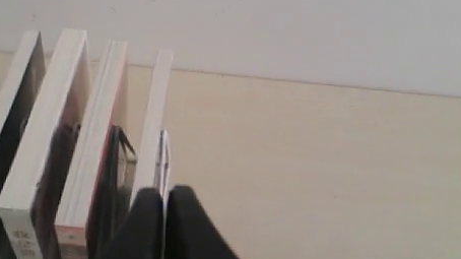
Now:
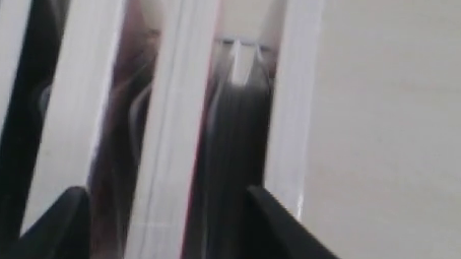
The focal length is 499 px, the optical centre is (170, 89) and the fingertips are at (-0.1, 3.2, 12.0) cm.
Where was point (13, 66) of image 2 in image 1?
[10, 103]
